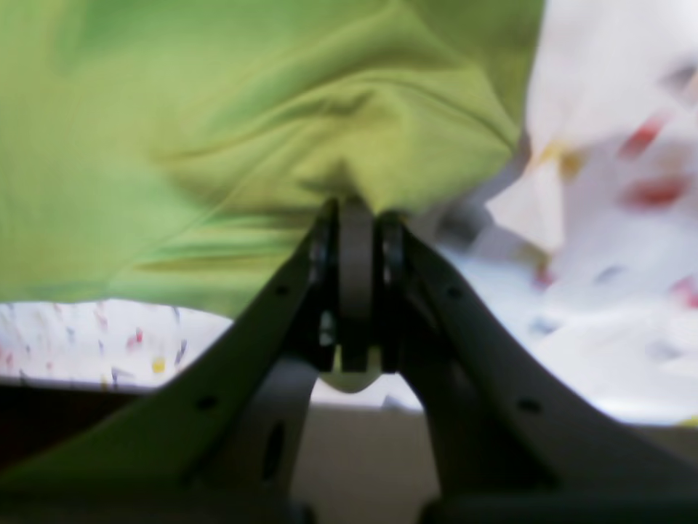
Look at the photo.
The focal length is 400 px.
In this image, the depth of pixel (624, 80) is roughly 10.4 cm.
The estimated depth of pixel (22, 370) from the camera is 33.3 cm.
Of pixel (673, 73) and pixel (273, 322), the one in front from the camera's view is pixel (273, 322).
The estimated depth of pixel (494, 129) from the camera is 11.2 cm.
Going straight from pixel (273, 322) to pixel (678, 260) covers 12.1 cm.
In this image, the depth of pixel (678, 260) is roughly 11.6 cm.
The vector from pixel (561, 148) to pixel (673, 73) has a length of 3.1 cm.
